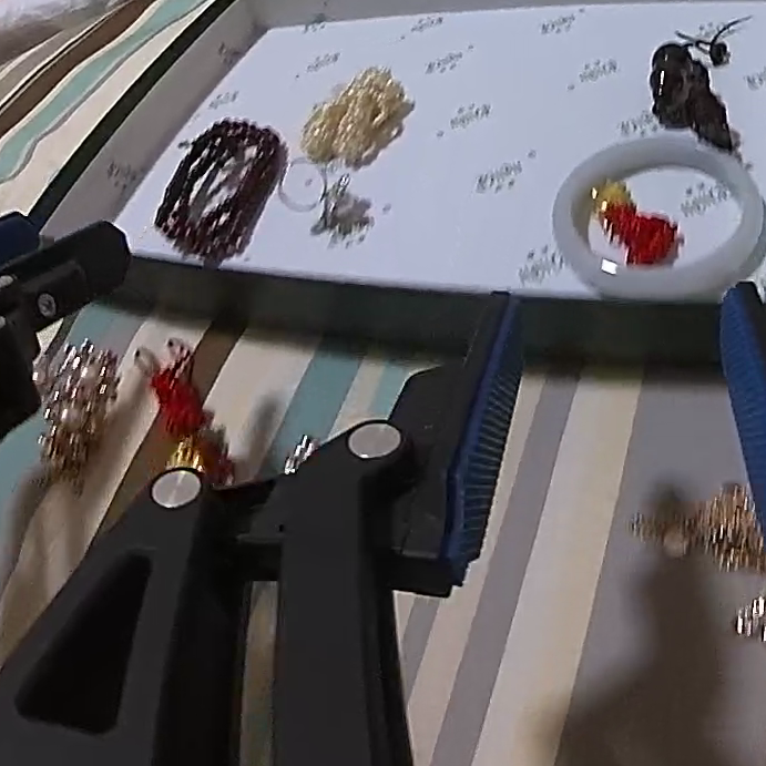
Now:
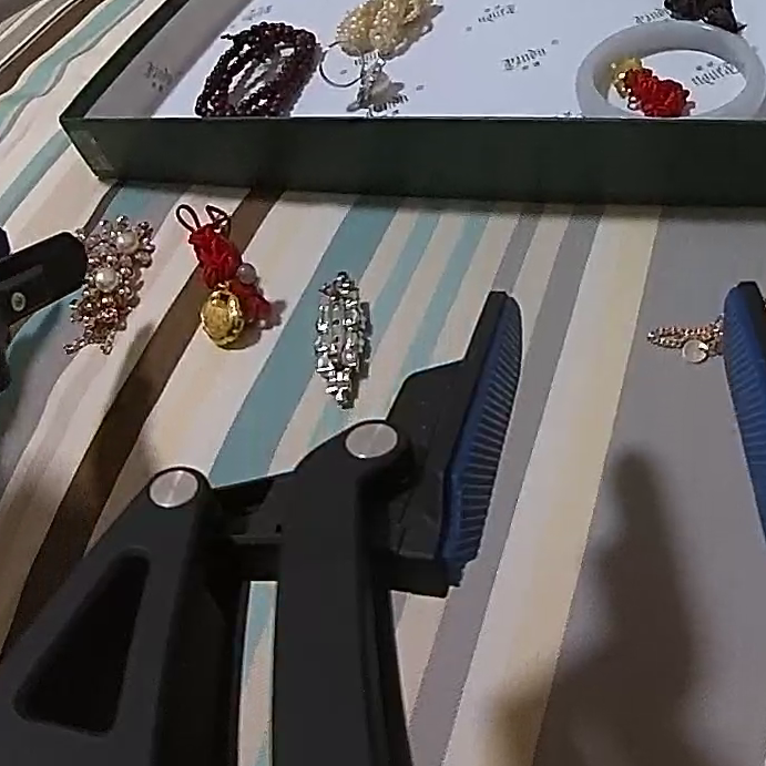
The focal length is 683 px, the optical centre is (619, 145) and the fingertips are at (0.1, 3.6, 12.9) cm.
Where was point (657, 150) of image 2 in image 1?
[638, 323]
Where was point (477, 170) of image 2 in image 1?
[445, 322]
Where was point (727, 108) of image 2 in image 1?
[719, 253]
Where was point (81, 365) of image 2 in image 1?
[56, 500]
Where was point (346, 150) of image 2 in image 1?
[308, 290]
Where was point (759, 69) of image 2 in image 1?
[755, 197]
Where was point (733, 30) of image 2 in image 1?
[727, 148]
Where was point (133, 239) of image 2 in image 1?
[97, 371]
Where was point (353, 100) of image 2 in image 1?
[316, 222]
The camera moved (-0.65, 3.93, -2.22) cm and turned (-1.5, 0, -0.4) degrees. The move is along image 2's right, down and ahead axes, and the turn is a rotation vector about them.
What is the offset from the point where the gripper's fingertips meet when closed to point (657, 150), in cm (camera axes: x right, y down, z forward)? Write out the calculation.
Match in image 1: (638, 323)
Lens distortion: small
Corrected for the turn = (638, 323) rotated by (1.5, 0, 0.4) degrees = (637, 304)
Parallax in y = 304 - 150 = 154 px
Pixels from centre = 304 - 145 = 159 px
Depth = (focal length × move down - pixels from centre × move ahead) / parallax = (683 × 3.93 - 159 × (-2.22)) / 154 = (2684.19 - (-352.98)) / 154 = 3037.17 / 154 = 19.7 cm
Right of the camera = (x - centre x) × depth / focal length = (657 - 619) × 19.7 / 683 = 1.1 cm
Down from the camera = (y - centre y) × depth / focal length = (150 - 145) × 19.7 / 683 = 0.1 cm
Offset = (right, down, depth) - fingertips = (1.1, 0.1, 19.7) - (0.1, 3.6, 12.9) = (1.0, -3.5, 6.8) cm
Between the fingers? no
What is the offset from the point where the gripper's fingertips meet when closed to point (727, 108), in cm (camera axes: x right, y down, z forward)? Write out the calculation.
Match in image 1: (719, 253)
Lens distortion: small
Corrected for the turn = (719, 253) rotated by (1.5, 0, 0.4) degrees = (718, 235)
Parallax in y = 235 - 108 = 127 px
Pixels from centre = 235 - 145 = 90 px
Depth = (focal length × move down - pixels from centre × move ahead) / parallax = (683 × 3.93 - 90 × (-2.22)) / 127 = (2684.19 - (-199.8)) / 127 = 2883.99 / 127 = 22.7 cm
Right of the camera = (x - centre x) × depth / focal length = (727 - 619) × 22.7 / 683 = 3.6 cm
Down from the camera = (y - centre y) × depth / focal length = (108 - 145) × 22.7 / 683 = -1.2 cm
Offset = (right, down, depth) - fingertips = (3.6, -1.2, 22.7) - (0.1, 3.6, 12.9) = (3.5, -4.8, 9.8) cm
Between the fingers? no
